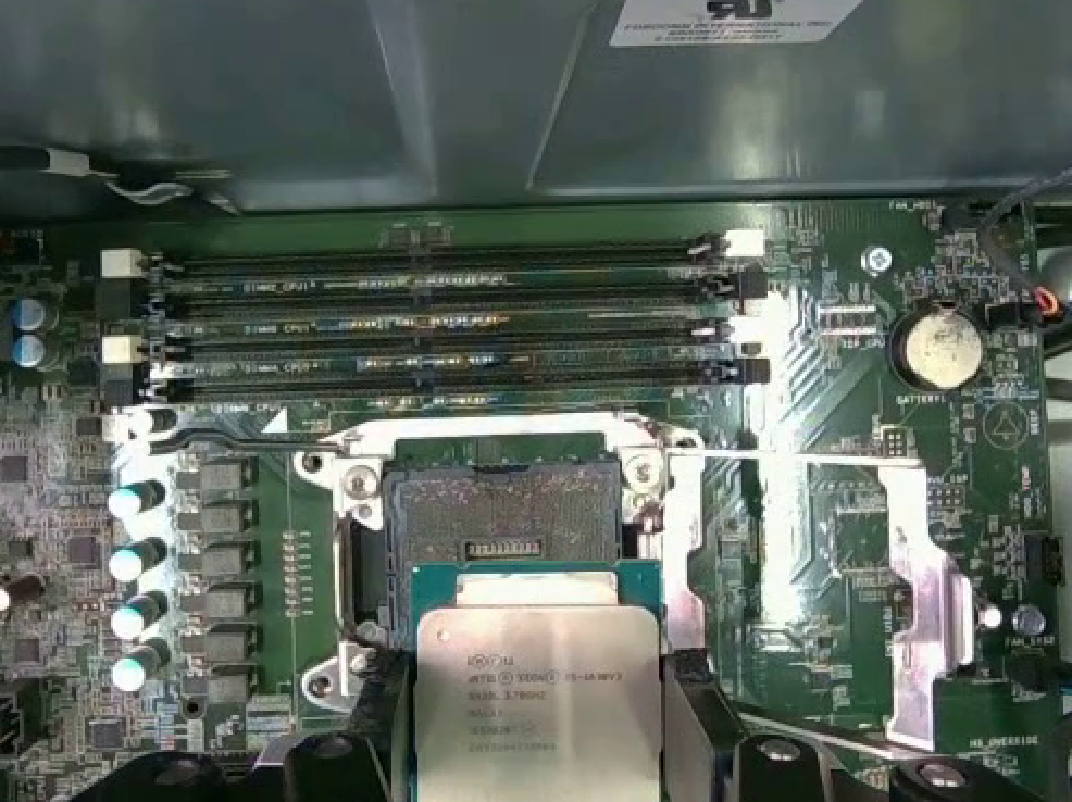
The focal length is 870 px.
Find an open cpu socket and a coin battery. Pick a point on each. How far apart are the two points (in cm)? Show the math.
Open cpu socket: at (501, 505), depth ≈ 21.5 cm
Coin battery: at (938, 344), depth ≈ 21.7 cm
Gap in the image plane ≈ 11.7 cm
Depth gap = 21.7 - 21.5 = 0.2 cm
Distance = √(gap in the image plane² + depth gap²) = √(11.7² + 0.2²) = 11.7 cm
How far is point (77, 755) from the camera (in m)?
0.21
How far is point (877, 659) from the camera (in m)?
0.22
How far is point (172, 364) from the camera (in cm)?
21.1
